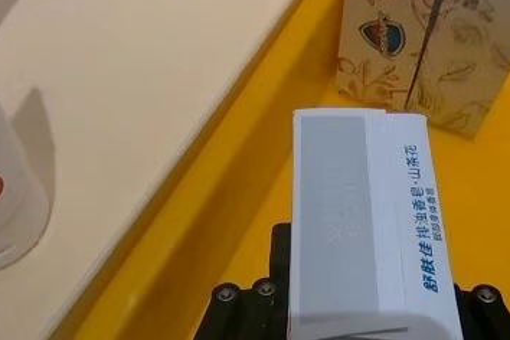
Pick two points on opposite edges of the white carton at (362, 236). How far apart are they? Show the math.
True size ≈ 3.6 cm
Endpoints: (291, 235), (443, 239)
Size in the image = √((443 - 291)² + (239 - 235)²) = 152 px
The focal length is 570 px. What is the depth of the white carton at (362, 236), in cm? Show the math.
Depth = focal length · true size / size in the image = 570 · 3.6 / 152 = 13.5 cm
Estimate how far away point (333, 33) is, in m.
0.237
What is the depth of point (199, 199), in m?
0.167
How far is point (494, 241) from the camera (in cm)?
24.3
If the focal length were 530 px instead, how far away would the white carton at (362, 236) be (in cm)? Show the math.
Depth = focal length · true size / size in the image = 530 · 3.6 / 152 = 12.6 cm
